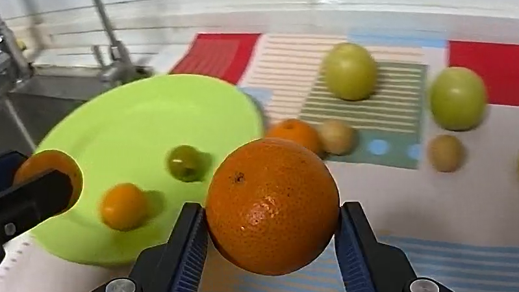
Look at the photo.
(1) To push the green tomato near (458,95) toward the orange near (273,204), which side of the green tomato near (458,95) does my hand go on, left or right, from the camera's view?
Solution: right
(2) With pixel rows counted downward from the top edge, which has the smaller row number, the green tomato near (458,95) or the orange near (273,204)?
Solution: the green tomato
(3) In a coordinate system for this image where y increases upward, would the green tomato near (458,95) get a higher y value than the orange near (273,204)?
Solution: yes
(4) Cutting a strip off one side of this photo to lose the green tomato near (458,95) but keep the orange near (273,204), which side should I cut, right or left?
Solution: right
